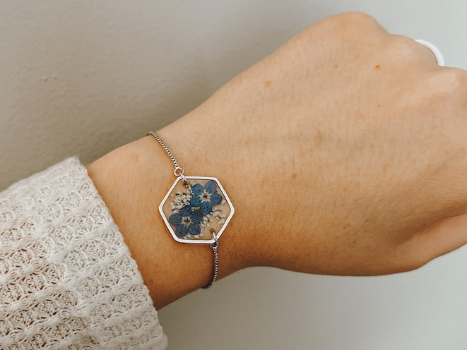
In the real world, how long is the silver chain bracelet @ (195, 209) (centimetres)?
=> approx. 5.5 centimetres
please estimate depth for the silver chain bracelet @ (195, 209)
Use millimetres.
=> approx. 200 millimetres
